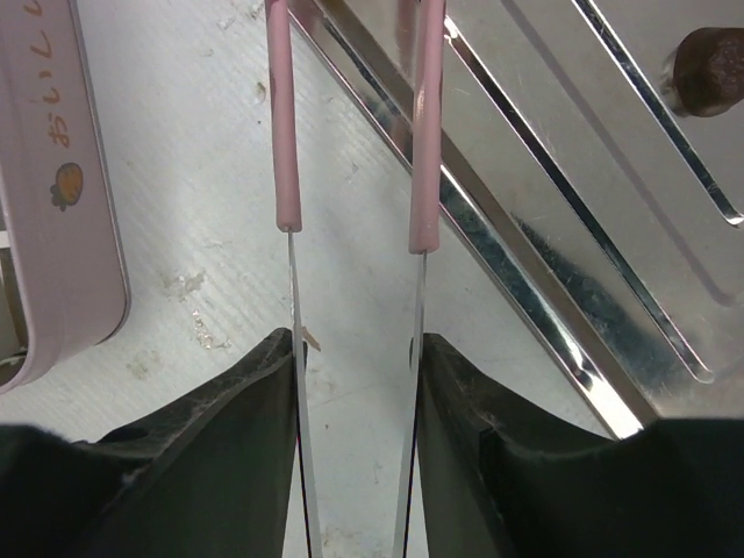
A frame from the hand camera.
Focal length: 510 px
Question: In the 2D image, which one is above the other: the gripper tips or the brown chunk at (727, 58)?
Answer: The brown chunk at (727, 58)

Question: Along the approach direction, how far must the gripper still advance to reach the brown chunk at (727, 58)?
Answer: Roughly 8.3 cm

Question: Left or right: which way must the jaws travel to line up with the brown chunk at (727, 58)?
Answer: Right

